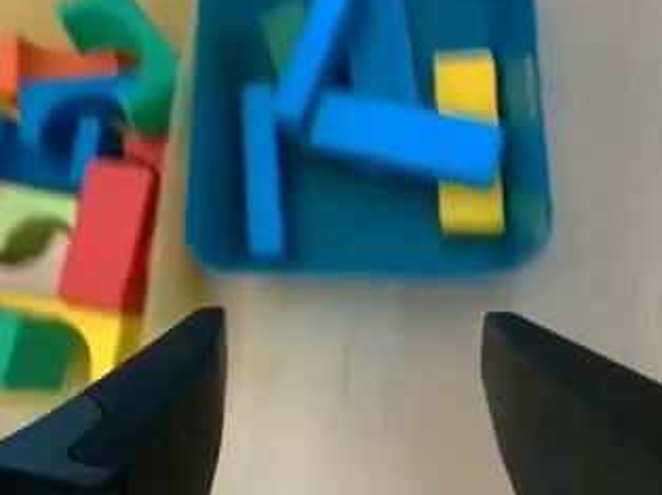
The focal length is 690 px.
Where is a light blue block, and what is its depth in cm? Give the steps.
Location: (380, 38)
Endpoints: (348, 47), (410, 38)
Span in pixels = √((410 − 348)² + (47 − 38)²) = 63 px
Real span ≈ 2.7 cm
Distance = focal length × real span ÷ span in pixels = 690 × 2.7 ÷ 63 = 29.6 cm
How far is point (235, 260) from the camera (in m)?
0.268
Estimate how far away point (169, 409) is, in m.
0.073
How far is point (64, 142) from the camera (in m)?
0.311
